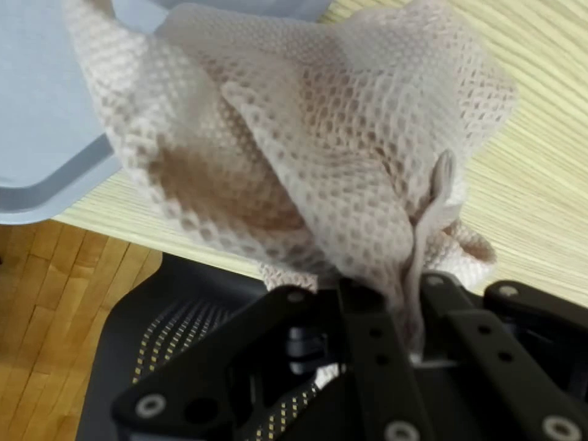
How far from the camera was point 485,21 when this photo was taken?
26.7cm

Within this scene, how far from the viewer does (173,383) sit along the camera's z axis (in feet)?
0.290

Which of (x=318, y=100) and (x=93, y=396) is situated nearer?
(x=318, y=100)

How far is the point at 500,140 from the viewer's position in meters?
0.321

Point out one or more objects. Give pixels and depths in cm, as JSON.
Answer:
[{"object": "beige textured cloth", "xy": [323, 141], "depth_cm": 13.4}]

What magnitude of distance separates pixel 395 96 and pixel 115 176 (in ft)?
0.749

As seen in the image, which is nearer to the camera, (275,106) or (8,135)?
(275,106)

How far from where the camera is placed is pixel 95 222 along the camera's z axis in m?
0.328

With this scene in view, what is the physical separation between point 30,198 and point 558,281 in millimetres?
447

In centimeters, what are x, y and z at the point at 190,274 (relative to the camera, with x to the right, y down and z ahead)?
(-16.1, 8.4, 69.8)

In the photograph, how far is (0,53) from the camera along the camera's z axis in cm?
24.9

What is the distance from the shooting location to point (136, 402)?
8.4cm

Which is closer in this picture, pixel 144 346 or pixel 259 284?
pixel 144 346

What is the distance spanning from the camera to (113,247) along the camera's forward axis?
4.187 ft

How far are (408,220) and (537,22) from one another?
0.216m

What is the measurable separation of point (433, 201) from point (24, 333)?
1659 mm

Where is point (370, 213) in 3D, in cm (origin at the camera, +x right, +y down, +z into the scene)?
(2.1, -0.2, 12.4)

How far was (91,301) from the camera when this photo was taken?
4.606 feet
